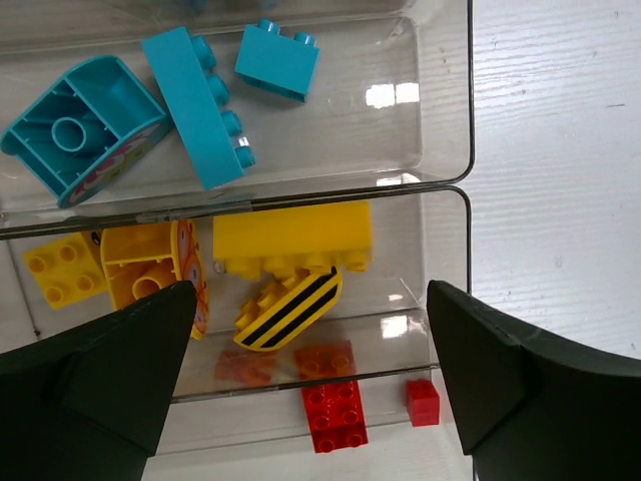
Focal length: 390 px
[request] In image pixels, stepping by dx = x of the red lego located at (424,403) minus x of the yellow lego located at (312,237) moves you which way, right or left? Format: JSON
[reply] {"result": "right"}
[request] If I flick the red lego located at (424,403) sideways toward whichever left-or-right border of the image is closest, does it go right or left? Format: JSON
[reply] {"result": "right"}
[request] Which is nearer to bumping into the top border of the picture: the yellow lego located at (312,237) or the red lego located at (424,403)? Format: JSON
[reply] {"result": "the yellow lego"}
